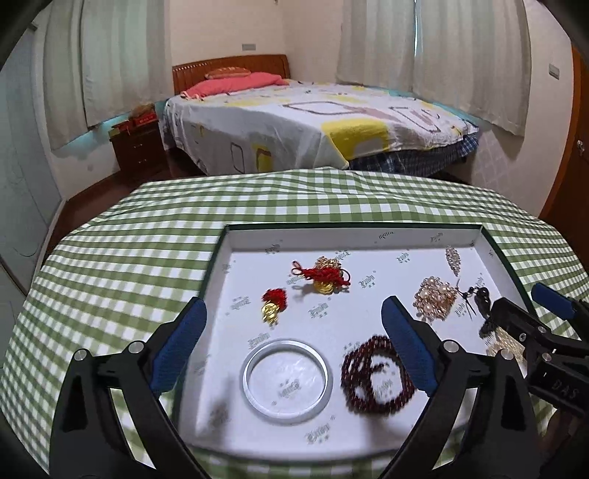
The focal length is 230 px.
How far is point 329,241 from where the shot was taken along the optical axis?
9.74 inches

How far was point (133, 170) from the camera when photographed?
155.5 centimetres

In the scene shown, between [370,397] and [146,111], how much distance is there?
222.4cm

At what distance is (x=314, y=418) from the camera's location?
0.125 meters

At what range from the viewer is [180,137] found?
140.9 cm

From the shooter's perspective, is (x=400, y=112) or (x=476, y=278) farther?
(x=400, y=112)

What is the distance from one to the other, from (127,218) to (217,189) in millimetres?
175

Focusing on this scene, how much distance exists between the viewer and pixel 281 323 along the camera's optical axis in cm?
18.7

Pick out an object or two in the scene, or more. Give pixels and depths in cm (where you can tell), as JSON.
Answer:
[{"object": "bed", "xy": [313, 125], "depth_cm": 44.3}, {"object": "shallow white box", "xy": [353, 237], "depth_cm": 24.4}, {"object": "pearl-and-gold brooch", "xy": [434, 299], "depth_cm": 19.5}, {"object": "wooden nightstand", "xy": [137, 146], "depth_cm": 147.2}, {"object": "dark red bead bracelet", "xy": [372, 372]}, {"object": "green checked cloth", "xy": [129, 265], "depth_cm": 23.8}]

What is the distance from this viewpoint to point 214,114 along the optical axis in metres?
0.820

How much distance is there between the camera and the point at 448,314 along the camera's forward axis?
0.591 feet

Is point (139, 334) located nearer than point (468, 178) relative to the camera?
Yes

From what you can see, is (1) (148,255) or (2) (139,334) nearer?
(2) (139,334)

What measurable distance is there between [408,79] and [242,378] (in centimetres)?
195.9

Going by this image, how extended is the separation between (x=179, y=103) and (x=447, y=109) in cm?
198.1

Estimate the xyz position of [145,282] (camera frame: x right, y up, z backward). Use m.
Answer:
(-0.175, -0.052, -0.221)

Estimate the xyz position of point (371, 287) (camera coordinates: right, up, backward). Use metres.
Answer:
(0.076, -0.049, -0.213)

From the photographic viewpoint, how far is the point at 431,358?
0.063 meters
